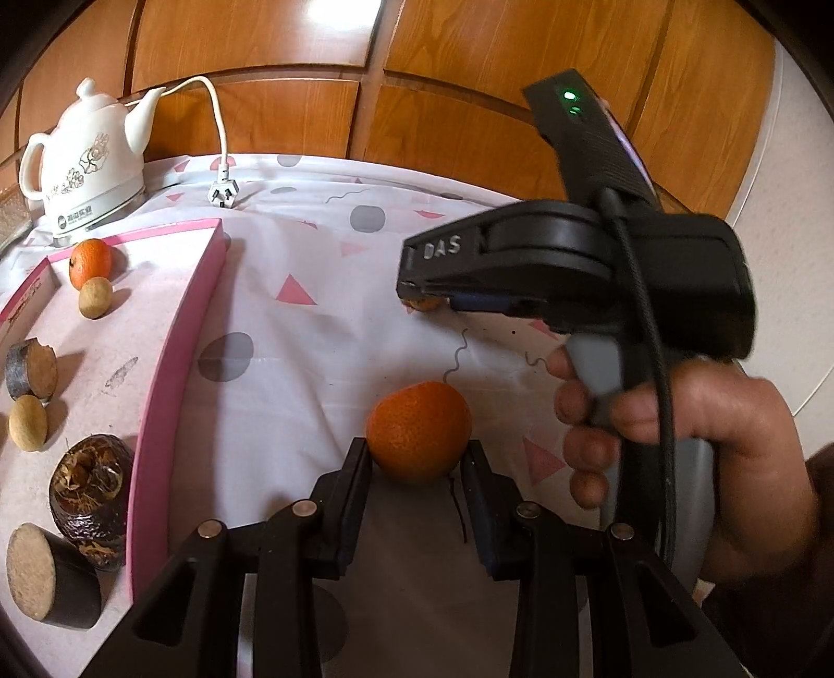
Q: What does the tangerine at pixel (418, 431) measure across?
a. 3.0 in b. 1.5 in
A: b. 1.5 in
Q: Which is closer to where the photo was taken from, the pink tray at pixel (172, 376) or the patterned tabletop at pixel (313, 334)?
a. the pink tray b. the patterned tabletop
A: a. the pink tray
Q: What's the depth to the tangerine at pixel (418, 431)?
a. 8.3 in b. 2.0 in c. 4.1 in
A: c. 4.1 in
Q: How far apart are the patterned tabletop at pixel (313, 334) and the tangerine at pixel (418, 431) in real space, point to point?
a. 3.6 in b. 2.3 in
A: a. 3.6 in
